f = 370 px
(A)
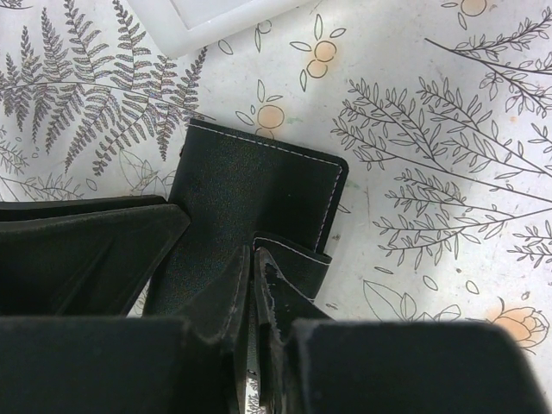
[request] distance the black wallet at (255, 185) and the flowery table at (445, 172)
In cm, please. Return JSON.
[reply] {"result_cm": 7.7}
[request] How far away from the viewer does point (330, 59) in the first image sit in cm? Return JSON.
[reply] {"result_cm": 16.3}
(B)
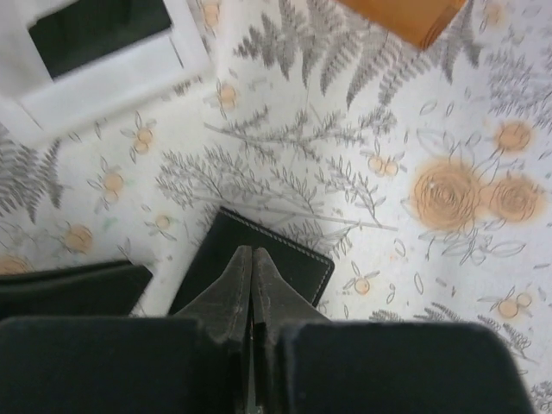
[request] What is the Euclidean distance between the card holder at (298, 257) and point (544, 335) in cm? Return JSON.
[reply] {"result_cm": 15.6}
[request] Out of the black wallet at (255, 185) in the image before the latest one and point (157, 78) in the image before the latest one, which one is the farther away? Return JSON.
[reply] {"result": "point (157, 78) in the image before the latest one"}
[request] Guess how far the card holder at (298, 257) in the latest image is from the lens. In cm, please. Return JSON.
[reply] {"result_cm": 21.9}
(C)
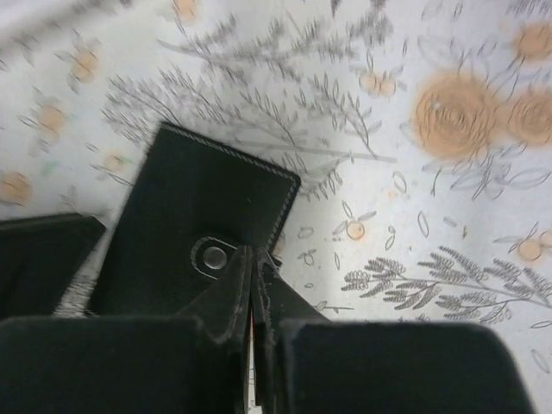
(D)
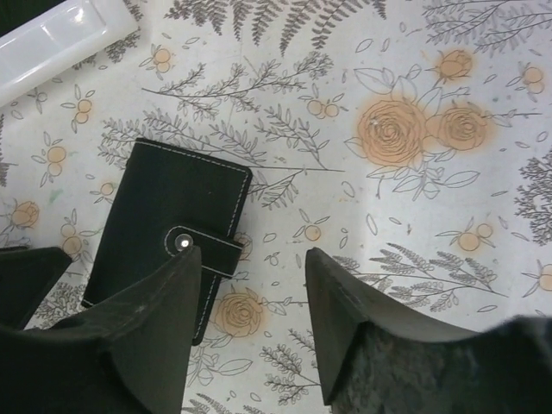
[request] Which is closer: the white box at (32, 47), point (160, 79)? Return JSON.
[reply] {"result": "white box at (32, 47)"}
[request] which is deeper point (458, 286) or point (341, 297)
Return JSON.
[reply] {"result": "point (458, 286)"}
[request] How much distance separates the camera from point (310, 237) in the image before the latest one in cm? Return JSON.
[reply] {"result_cm": 19.4}
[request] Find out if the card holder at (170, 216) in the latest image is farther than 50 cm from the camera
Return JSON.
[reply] {"result": false}
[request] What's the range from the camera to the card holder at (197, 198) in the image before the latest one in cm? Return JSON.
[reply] {"result_cm": 18.8}
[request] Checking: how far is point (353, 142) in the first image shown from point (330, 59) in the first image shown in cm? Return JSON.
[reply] {"result_cm": 3.8}
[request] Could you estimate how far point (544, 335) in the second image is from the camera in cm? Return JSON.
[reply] {"result_cm": 23.1}
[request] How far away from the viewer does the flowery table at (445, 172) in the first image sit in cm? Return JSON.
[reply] {"result_cm": 15.3}
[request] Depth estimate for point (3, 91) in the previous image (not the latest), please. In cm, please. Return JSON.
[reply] {"result_cm": 19.2}
